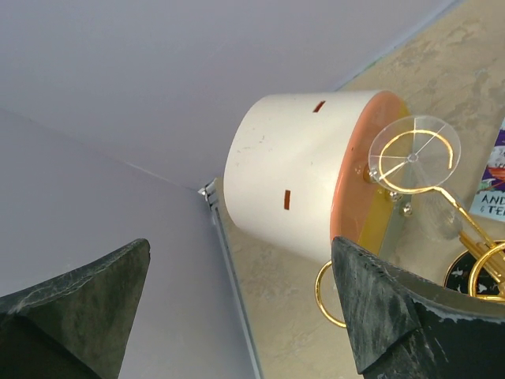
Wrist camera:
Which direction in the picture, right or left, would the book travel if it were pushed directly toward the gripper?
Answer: left
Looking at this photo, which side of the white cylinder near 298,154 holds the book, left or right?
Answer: right
